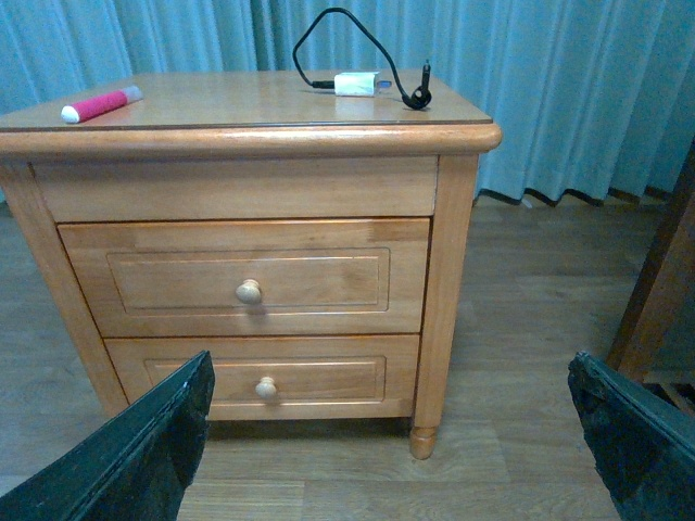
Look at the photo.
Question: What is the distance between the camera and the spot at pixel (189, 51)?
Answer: 45.2 in

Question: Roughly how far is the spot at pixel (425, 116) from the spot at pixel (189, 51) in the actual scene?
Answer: 38.8 in

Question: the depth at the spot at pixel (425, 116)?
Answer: 16.3 in

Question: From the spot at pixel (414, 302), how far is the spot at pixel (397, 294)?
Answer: 0.9 in

